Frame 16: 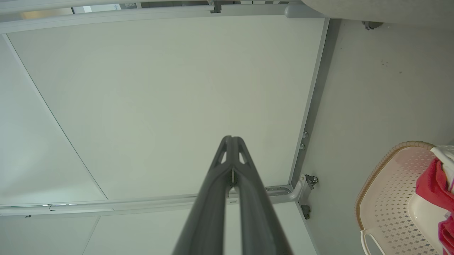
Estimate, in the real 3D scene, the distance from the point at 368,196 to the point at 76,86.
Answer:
About 42.7 in, straight-line.
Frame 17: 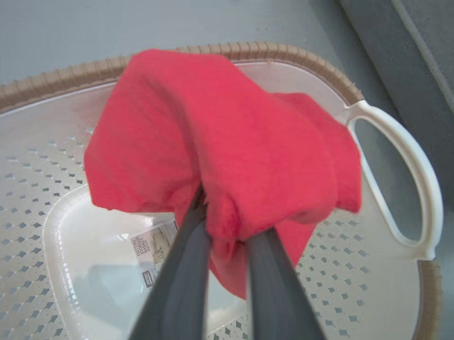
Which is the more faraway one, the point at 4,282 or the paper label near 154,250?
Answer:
The farther one is the paper label near 154,250.
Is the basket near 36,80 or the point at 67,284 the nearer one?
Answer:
The nearer one is the basket near 36,80.
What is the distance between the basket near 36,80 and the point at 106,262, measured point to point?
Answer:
Around 7.8 in, point to point.
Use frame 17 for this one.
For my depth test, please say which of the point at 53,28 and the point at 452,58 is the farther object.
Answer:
The point at 53,28 lies farther out.
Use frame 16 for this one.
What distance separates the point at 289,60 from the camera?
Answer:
Around 28.3 in.
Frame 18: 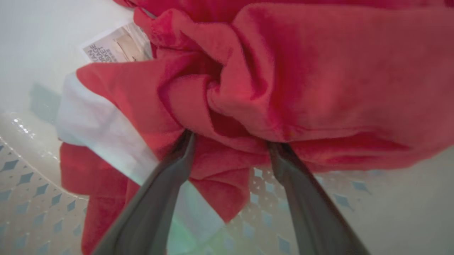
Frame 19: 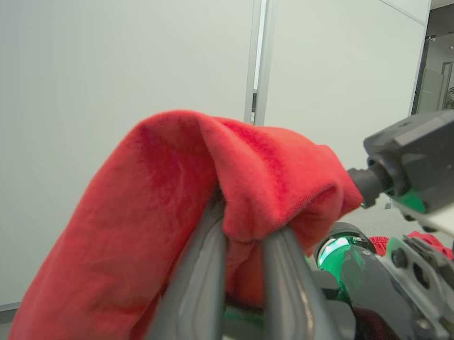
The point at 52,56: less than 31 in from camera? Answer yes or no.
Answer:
Yes.
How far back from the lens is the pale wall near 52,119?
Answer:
Roughly 23.7 in from the viewpoint.
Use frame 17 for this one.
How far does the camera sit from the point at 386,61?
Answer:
That's 12.3 in.
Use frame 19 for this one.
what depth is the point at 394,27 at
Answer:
I'd say 42.2 in.
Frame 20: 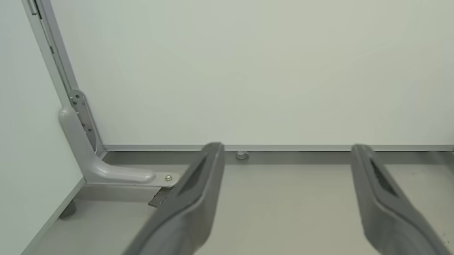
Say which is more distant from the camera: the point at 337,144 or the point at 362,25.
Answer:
The point at 337,144, it's more distant.
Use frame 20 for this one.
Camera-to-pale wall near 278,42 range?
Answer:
Roughly 27.1 in from the viewpoint.
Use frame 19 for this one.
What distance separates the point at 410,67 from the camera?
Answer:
Depth: 47.4 in.
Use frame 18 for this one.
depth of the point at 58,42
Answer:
That's 4.4 in.
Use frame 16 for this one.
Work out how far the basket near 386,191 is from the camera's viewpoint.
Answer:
16.5 in or so.
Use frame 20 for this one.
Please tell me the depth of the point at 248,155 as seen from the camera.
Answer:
Roughly 36.6 in from the viewpoint.
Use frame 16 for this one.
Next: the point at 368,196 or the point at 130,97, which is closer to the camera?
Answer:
The point at 368,196 is closest.
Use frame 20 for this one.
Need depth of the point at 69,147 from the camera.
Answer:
Maybe 28.7 in.
